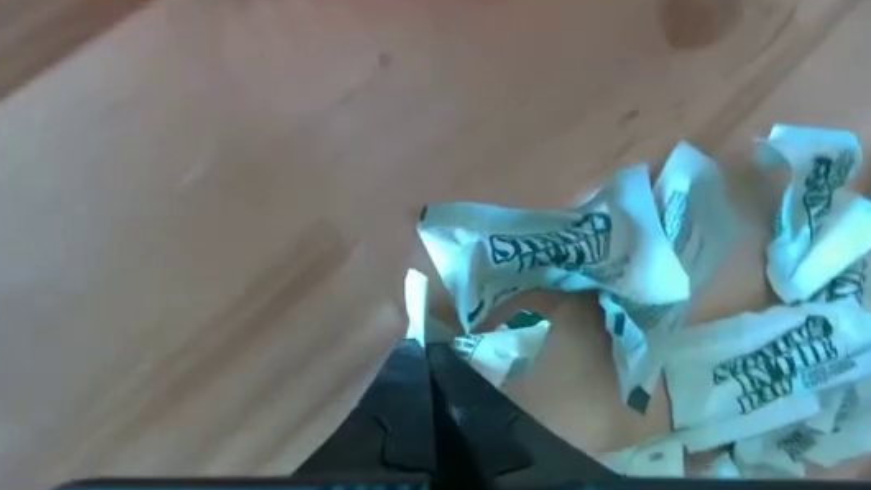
Which of the sweetener packet at 746,359 and the stray packet at 505,250 is closer to the fingertips?
Answer: stray packet
